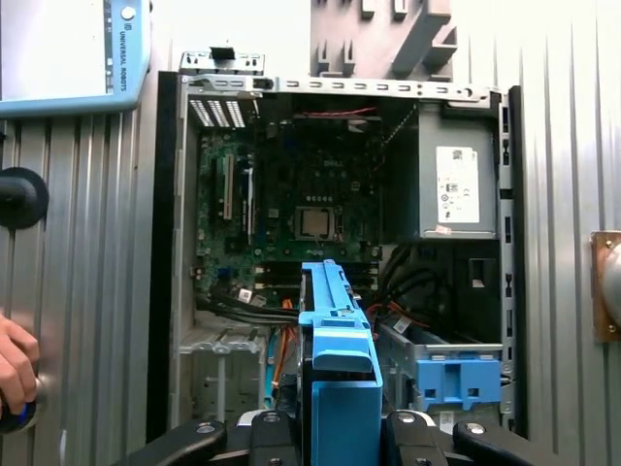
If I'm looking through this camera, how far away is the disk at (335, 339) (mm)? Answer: 110 millimeters
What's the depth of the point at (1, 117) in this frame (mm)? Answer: 503 millimeters
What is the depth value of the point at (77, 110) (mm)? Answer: 498 millimeters
